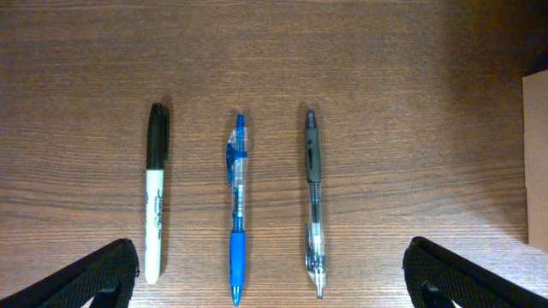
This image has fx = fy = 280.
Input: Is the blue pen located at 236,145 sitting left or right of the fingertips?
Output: In the photo, the blue pen located at 236,145 is found to the left of the gripper.
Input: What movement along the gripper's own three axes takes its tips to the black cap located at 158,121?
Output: The TCP reaches the black cap located at 158,121 after a tool-frame translation of 0.086 m left, 0.003 m up and 0.127 m forward.
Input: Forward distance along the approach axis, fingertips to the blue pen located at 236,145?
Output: The forward distance from the fingertips along the gripper's axis to the blue pen located at 236,145 is 0.120 m.
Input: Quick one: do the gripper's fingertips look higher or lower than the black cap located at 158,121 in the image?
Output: The gripper's fingertips are lower in the image.
